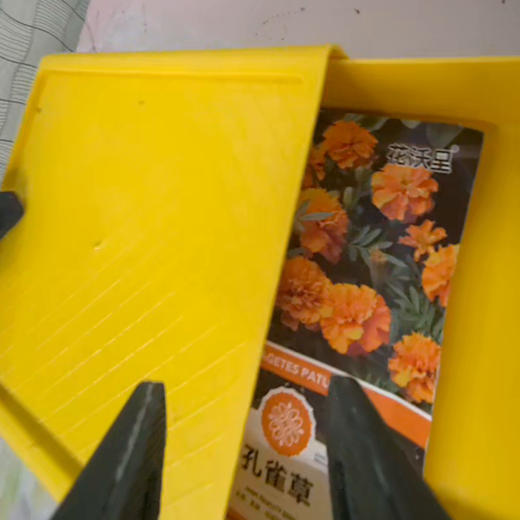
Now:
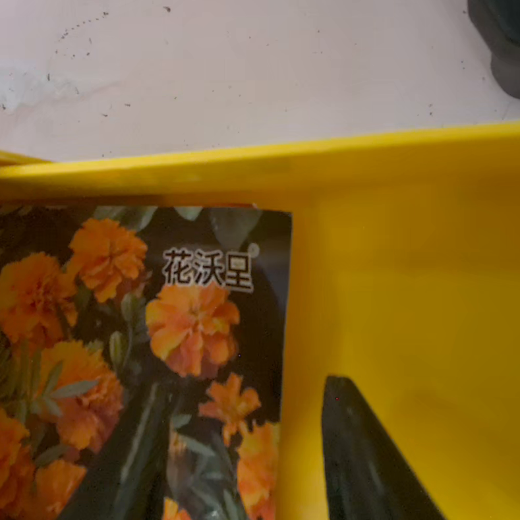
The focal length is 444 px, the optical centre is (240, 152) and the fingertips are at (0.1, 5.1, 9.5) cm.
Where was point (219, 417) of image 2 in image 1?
[413, 245]
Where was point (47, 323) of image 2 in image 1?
[306, 176]
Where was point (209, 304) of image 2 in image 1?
[417, 179]
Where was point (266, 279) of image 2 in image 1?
[461, 167]
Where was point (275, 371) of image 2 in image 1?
[458, 223]
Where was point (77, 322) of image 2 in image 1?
[323, 178]
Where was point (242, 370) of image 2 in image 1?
[434, 218]
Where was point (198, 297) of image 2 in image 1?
[409, 173]
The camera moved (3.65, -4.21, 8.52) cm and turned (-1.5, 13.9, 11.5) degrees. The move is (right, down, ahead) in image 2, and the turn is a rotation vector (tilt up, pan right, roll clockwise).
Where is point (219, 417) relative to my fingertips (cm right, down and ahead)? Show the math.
Same point in image 1: (413, 245)
Lens distortion: small
Without the rotation = (413, 245) rotated by (1.5, -13.9, -11.5) degrees = (310, 204)
Parallax in y = 204 − 417 = -213 px
Pixels from centre = 204 − 152 = 52 px
Depth = (focal length × move down − pixels from centre × move ahead) / parallax = (444 × (-4.21) − 52 × 8.52) / (-213) = (-1869.24 − 443.04) / (-213) = -2312.28 / (-213) = 10.9 cm
Right of the camera ≈ -0.5 cm
Down from the camera ≈ 6.1 cm
From the fingertips = (right, down, depth) − fingertips = (-0.5, 6.1, 10.9) − (0.1, 5.1, 9.5) = (-0.6, 1.0, 1.4) cm
Would closing now pinch that exact spot? maybe
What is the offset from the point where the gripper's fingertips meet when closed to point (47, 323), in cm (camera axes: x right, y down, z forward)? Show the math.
Same point in image 1: (306, 176)
Lens distortion: small
Without the rotation = (306, 176) rotated by (1.5, -13.9, -11.5) degrees = (201, 161)
Parallax in y = 161 − 323 = -162 px
Pixels from centre = 161 − 152 = 9 px
Depth = (focal length × move down − pixels from centre × move ahead) / parallax = (444 × (-4.21) − 9 × 8.52) / (-162) = (-1869.24 − 76.68) / (-162) = -1945.92 / (-162) = 12.0 cm
Right of the camera ≈ -5.2 cm
Down from the camera ≈ 4.3 cm
From the fingertips = (right, down, depth) − fingertips = (-5.2, 4.3, 12.0) − (0.1, 5.1, 9.5) = (-5.3, -0.8, 2.5) cm
Would closing now pinch that exact spot? no
